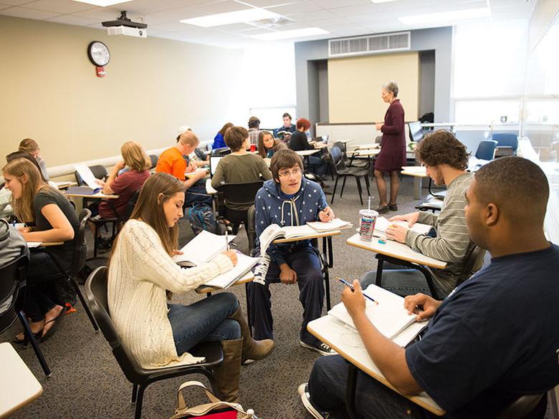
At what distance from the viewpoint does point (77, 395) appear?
90.9 inches

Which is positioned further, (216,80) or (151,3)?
(216,80)

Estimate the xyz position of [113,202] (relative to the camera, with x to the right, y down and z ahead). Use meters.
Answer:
(-1.68, -0.07, 4.19)

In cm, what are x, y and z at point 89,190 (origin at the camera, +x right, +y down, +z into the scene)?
(-205, -20, 448)

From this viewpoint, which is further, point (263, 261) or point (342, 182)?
point (342, 182)

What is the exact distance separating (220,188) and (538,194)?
10.2ft

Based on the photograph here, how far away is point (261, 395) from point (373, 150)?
5.18m

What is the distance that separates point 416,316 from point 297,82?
331 inches

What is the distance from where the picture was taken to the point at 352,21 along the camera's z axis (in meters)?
6.64

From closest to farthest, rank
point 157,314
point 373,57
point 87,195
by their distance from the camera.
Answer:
point 157,314, point 87,195, point 373,57

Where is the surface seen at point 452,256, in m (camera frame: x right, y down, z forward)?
(0.85, 0.23, 2.02)

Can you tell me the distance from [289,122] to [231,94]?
184 centimetres

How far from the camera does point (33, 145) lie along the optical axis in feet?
15.6

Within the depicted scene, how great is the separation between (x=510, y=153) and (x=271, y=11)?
3865 millimetres

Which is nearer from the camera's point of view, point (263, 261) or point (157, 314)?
point (157, 314)

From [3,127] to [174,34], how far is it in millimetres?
3204

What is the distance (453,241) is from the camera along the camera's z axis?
79.5 inches

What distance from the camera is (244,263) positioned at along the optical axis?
2010 mm

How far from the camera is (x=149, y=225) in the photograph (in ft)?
5.86

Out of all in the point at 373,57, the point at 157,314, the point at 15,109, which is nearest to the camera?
the point at 157,314

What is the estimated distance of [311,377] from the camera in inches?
72.9

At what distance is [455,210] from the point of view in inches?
80.5

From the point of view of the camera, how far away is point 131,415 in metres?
2.12
